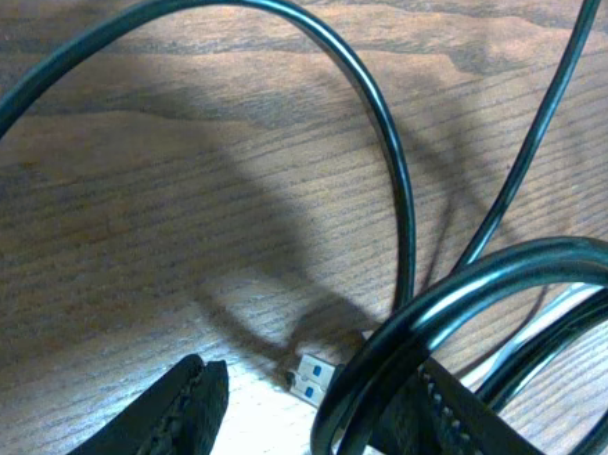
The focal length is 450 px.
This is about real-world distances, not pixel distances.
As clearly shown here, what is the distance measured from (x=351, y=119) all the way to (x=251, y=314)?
0.222 ft

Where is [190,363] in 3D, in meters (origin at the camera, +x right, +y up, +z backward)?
(-0.022, -0.026, -0.088)

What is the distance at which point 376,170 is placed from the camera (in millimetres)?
147

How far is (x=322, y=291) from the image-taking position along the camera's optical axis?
0.14m

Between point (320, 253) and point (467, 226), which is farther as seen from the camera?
point (467, 226)

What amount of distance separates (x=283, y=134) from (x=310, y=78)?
2.0 centimetres

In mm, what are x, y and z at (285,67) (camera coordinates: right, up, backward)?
(-5, 48, -134)

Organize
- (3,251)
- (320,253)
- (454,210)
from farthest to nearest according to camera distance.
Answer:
(454,210) > (320,253) > (3,251)

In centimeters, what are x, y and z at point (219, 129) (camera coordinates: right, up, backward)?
(-2.3, 2.7, -12.5)

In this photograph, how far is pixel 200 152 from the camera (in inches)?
4.85

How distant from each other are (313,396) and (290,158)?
0.230ft

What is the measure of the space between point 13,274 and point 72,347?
0.02 metres

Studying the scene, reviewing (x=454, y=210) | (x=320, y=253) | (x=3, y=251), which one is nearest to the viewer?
(x=3, y=251)

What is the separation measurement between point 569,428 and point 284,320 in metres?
0.14

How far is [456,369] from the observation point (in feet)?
0.53

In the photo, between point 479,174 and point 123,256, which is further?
point 479,174

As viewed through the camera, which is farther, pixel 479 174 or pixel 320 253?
pixel 479 174

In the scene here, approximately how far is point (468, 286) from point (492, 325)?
92 mm

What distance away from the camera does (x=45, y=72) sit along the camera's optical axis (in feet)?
0.35

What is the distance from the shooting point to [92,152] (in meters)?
0.11

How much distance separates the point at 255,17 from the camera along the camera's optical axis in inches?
5.12

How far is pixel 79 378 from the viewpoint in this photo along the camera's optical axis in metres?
0.11

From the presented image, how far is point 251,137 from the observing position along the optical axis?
129mm
